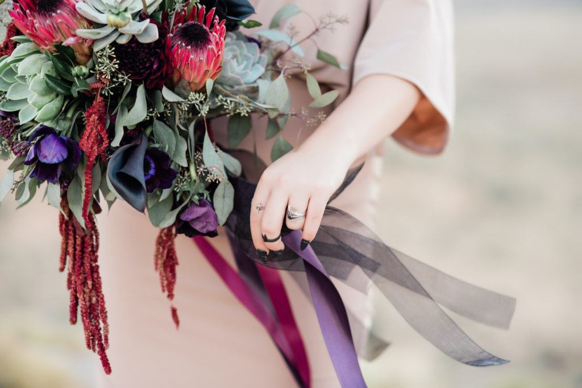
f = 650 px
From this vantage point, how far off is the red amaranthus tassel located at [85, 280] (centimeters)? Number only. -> 87.1
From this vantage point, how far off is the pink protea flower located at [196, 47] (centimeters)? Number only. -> 78.2
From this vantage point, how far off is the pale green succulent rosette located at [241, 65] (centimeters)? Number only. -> 90.8
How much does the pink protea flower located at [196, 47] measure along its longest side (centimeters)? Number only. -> 10.3
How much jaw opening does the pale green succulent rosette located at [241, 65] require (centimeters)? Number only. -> 8.6
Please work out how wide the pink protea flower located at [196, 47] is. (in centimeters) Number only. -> 6.3
